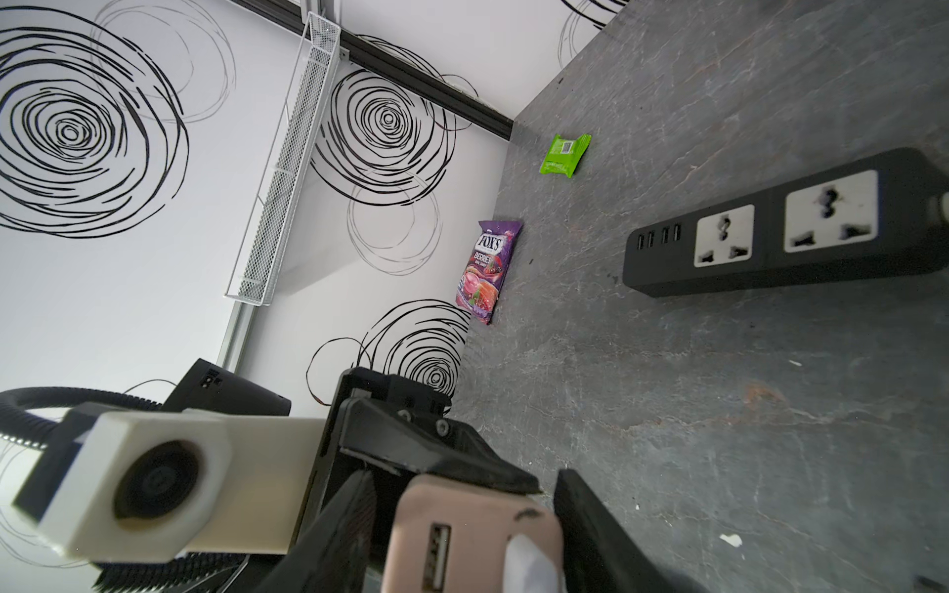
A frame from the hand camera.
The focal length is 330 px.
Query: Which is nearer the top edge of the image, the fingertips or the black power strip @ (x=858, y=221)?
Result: the black power strip @ (x=858, y=221)
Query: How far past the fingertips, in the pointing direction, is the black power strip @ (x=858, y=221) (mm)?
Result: 97
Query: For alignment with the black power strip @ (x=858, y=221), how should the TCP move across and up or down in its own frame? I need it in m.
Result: 0.188 to the right, then 0.046 up
